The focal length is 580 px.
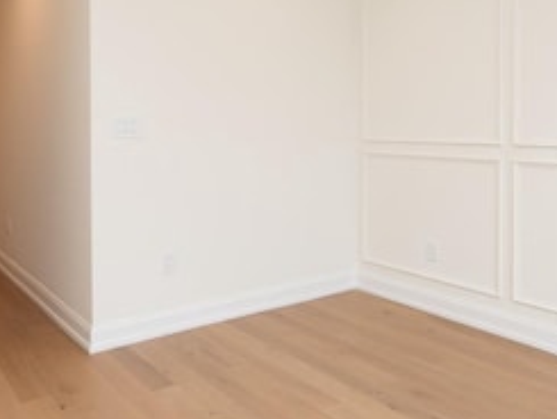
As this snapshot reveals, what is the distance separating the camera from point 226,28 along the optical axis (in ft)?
11.3

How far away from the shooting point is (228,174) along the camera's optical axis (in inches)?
141

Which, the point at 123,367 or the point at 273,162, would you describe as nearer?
the point at 123,367

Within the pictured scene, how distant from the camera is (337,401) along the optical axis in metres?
2.63

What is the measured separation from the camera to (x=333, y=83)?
4.03m

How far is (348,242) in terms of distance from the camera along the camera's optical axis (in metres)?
4.29

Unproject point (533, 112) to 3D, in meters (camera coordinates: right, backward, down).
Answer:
(1.37, -3.08, -0.54)

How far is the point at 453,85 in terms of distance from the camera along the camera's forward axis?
3.48 meters

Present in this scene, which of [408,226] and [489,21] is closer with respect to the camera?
[489,21]

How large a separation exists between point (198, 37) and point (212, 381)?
187cm

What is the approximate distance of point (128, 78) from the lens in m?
3.09

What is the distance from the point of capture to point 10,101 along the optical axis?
4445 millimetres

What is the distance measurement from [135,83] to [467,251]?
2167 millimetres

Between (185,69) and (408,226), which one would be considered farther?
(408,226)

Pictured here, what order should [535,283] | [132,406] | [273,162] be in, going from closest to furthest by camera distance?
[132,406], [535,283], [273,162]

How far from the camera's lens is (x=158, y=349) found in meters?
3.19

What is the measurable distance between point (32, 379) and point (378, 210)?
2384mm

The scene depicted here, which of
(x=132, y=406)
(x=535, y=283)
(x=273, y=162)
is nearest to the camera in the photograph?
(x=132, y=406)

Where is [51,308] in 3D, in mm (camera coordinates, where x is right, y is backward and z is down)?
(-1393, -3707, 575)

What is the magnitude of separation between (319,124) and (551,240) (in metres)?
1.64

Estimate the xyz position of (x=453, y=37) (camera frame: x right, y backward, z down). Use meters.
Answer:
(1.07, -3.43, -1.06)

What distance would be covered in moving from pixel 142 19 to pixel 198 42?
0.38 meters

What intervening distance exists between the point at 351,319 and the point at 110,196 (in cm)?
161
